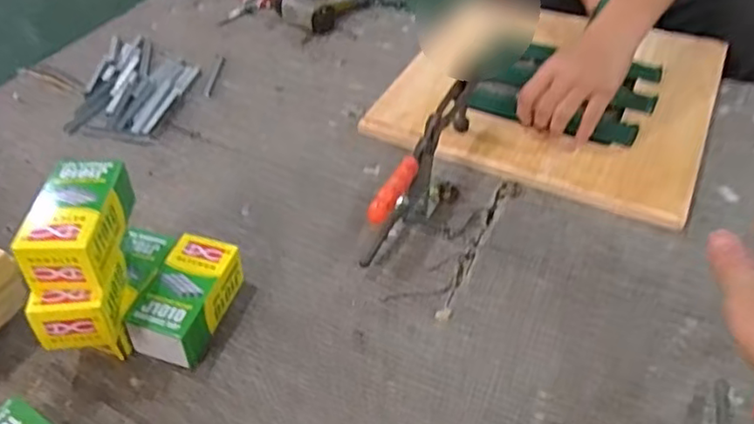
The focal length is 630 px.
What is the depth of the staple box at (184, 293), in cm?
62.1
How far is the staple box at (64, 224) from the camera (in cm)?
55.9
